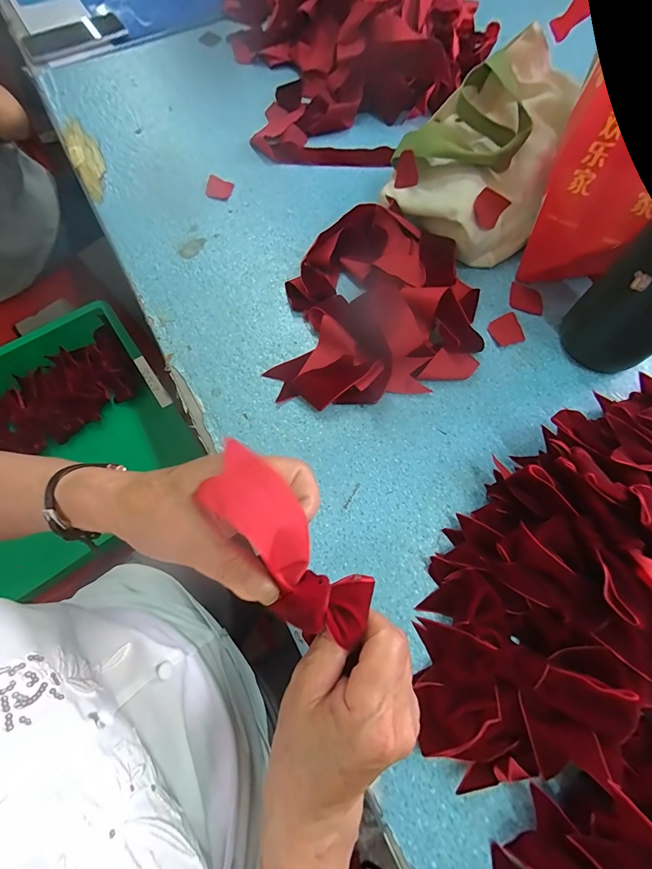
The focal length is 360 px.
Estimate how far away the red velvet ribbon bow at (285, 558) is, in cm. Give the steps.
Opposite edges: (206, 480), (358, 651)
Actual span ≈ 12.0 cm
Span in the image = √((358 - 206)² + (651 - 480)²) = 229 px
Depth = focal length × actual span / span in the image = 360 × 12.0 / 229 = 18.9 cm
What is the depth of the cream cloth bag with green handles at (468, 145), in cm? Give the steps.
Opposite edges: (424, 230), (575, 81)
Actual span ≈ 23.7 cm
Span in the image = √((575 - 424)² + (230 - 81)²) = 212 px
Depth = focal length × actual span / span in the image = 360 × 23.7 / 212 = 40.2 cm
